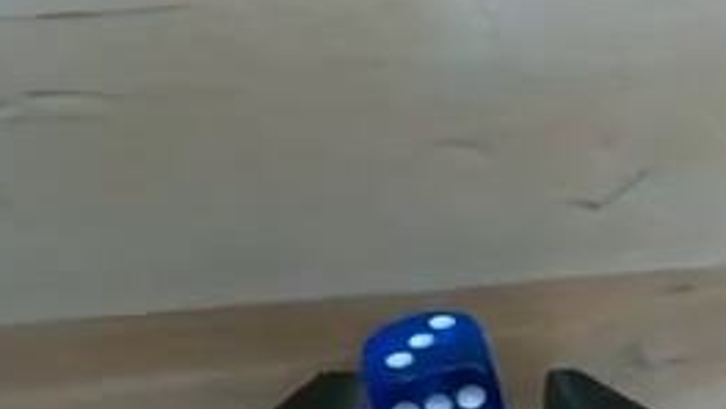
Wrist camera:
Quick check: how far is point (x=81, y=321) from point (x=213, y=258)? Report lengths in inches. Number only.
0.7
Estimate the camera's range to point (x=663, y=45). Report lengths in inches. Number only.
3.9
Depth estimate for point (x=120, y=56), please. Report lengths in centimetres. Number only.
9.4
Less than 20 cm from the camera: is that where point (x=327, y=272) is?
yes
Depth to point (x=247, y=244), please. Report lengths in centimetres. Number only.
10.2
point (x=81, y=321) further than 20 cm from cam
no
